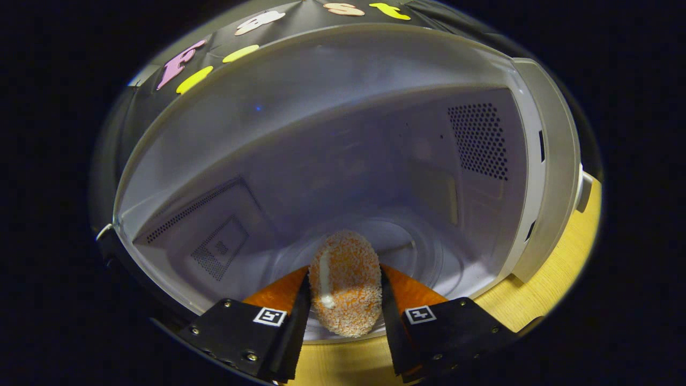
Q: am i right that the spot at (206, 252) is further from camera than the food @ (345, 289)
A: yes
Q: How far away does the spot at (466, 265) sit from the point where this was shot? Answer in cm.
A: about 12.6 centimeters
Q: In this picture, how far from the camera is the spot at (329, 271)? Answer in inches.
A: about 4.3 inches
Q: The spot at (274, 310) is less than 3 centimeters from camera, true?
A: no
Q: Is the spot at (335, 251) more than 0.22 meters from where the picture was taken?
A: no
